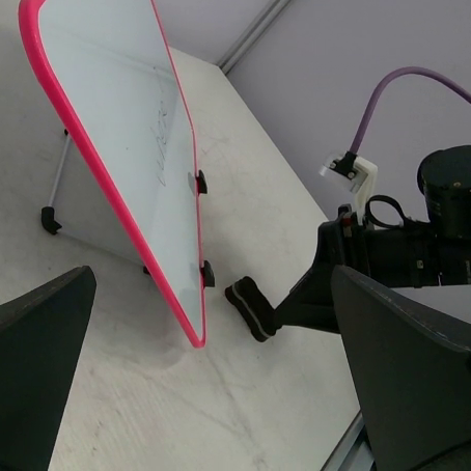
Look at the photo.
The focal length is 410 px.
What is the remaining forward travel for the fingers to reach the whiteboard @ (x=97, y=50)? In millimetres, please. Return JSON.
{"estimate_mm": 149}
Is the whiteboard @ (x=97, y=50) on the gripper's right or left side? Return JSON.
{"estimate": "left"}
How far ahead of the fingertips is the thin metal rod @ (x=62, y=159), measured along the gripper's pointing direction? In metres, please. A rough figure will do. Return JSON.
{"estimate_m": 0.23}
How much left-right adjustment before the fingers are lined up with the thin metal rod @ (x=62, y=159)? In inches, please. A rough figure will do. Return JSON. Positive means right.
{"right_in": -6}
